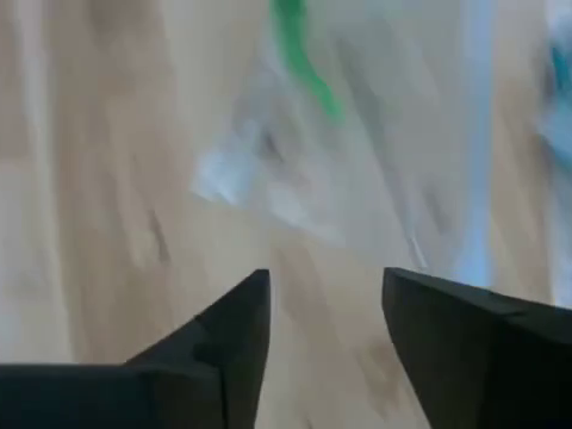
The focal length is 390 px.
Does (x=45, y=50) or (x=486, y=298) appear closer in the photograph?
(x=486, y=298)

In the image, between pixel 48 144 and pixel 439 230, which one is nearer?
pixel 439 230

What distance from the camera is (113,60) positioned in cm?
22.6

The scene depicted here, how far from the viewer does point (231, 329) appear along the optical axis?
0.231 ft

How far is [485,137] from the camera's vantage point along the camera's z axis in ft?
0.638

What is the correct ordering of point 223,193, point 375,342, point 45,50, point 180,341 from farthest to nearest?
point 45,50 > point 223,193 > point 375,342 > point 180,341

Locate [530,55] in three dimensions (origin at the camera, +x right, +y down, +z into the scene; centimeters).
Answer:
(13.0, -8.5, 20.2)

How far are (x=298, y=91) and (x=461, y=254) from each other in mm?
119

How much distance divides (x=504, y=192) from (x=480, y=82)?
0.061m

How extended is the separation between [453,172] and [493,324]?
5.70 inches

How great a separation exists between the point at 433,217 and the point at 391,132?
49mm

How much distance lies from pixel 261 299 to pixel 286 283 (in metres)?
0.101

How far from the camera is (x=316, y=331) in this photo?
0.593 feet

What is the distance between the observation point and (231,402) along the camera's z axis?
0.068 meters

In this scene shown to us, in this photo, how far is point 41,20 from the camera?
9.34 inches

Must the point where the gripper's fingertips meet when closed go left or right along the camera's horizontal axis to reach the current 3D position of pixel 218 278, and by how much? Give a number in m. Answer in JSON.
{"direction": "left", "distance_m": 0.045}

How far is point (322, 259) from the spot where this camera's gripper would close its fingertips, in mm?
80

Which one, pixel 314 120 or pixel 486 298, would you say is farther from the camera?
pixel 314 120

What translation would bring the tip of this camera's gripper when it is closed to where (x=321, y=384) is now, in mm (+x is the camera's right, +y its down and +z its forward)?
(4, 59, 67)

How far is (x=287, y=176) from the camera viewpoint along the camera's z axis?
200 millimetres

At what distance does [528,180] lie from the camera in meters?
0.187

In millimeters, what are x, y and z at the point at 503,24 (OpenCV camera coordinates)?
(119, -104, 208)

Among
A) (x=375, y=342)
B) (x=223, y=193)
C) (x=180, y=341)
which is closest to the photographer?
(x=180, y=341)

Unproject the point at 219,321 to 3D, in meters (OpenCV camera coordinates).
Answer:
(-0.013, 0.020, 0.074)

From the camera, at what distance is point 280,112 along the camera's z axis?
0.208 m

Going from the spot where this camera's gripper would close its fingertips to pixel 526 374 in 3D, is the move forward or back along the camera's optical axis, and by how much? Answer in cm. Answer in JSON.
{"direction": "back", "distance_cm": 5.3}
